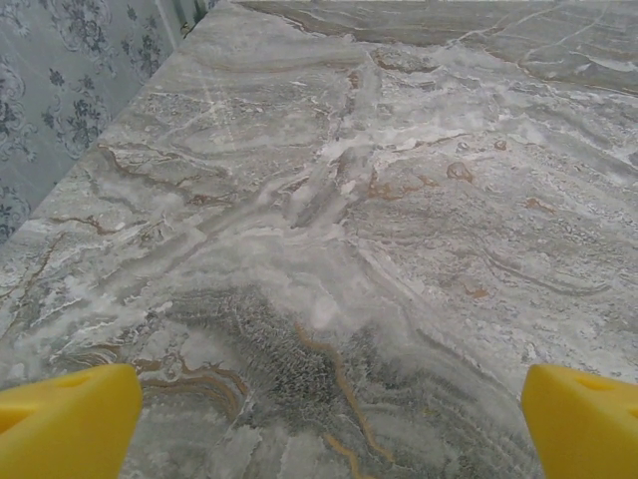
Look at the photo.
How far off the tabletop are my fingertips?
57 millimetres
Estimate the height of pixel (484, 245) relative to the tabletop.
0 millimetres
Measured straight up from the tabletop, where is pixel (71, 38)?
25 millimetres
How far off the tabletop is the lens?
151 millimetres
